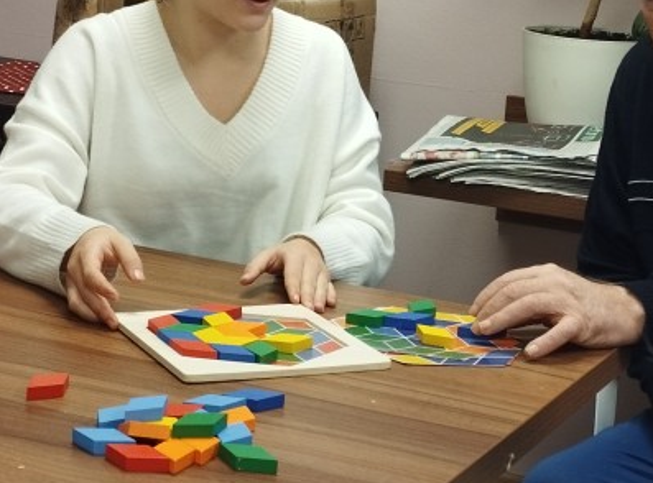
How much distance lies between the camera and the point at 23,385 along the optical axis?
1.57 metres

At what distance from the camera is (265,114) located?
2.30 meters

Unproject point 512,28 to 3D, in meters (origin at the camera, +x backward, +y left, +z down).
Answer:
(-3.52, -0.41, -0.47)

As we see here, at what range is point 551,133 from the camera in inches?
120

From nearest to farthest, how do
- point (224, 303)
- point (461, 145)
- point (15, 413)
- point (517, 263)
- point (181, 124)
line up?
point (15, 413)
point (224, 303)
point (181, 124)
point (461, 145)
point (517, 263)

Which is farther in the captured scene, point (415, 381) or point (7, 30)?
point (7, 30)

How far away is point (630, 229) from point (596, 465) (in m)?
0.41

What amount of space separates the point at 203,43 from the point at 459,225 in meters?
1.47

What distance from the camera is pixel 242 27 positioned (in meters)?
2.26

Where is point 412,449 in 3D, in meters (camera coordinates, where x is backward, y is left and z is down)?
(-1.46, -0.08, 0.19)

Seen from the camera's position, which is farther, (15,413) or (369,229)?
(369,229)

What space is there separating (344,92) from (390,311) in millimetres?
588

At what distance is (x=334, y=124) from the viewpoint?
92.6 inches

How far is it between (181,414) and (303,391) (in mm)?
162

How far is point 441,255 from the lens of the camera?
3.70 m

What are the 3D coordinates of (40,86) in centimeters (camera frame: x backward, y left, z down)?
(-225, 40, -22)

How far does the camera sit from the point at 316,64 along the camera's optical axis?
236 cm

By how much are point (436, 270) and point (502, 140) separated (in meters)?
0.74

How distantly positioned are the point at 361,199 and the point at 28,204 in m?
0.53

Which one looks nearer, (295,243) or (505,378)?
(505,378)

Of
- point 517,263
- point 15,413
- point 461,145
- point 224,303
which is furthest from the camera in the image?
point 517,263

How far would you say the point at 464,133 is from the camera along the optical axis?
309cm

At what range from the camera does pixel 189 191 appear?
2290 millimetres
